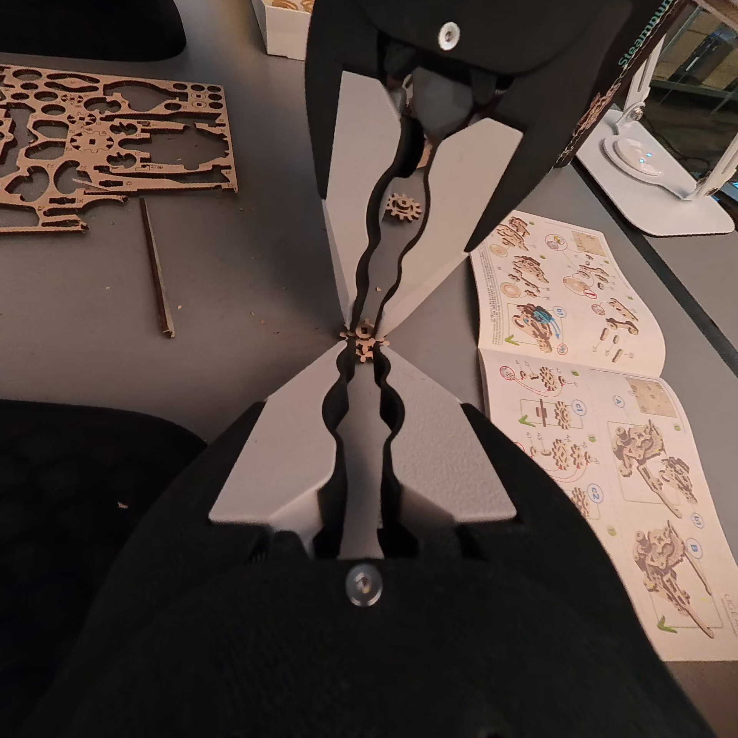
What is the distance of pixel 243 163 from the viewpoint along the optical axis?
0.229 metres

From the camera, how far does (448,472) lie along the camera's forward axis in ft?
0.240

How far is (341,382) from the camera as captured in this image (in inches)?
4.11

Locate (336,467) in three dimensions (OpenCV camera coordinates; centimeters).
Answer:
(-0.8, 2.4, 7.5)

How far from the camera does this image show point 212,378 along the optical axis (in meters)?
0.157

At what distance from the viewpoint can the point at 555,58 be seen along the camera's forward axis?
0.090 metres

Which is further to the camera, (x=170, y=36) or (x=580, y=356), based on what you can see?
(x=170, y=36)

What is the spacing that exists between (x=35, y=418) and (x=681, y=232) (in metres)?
0.510

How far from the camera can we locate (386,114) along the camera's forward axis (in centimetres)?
10.8

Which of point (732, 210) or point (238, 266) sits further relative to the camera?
point (732, 210)

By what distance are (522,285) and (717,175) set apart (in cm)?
28.2

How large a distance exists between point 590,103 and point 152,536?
40.1 cm

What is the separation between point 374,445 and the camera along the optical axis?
0.160 m

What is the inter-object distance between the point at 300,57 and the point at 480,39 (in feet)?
1.058

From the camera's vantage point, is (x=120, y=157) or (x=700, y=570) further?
(x=120, y=157)

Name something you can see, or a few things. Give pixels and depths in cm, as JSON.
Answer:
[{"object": "cut-out wooden sheet", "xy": [120, 132], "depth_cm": 21.6}, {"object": "loose gear", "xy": [403, 207], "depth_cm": 22.9}, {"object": "instruction booklet", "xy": [599, 399], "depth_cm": 19.7}]

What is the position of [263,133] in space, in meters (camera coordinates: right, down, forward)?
(-0.085, -0.189, 0.248)

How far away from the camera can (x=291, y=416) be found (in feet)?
0.295
